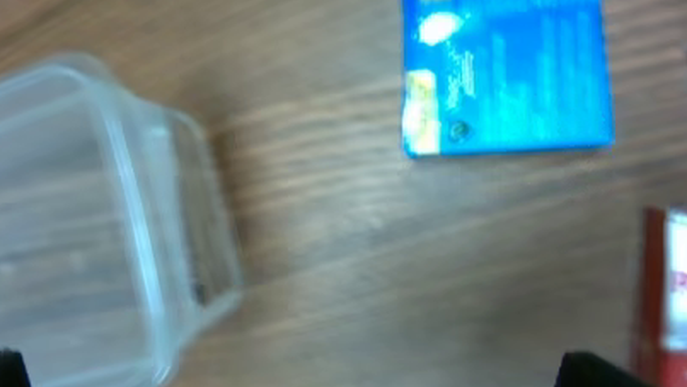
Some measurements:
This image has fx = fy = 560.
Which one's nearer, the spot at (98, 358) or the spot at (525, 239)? the spot at (525, 239)
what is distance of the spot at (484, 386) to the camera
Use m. 0.270 m
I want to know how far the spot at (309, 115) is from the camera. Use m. 0.283 m
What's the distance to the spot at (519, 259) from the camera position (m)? 0.265 m
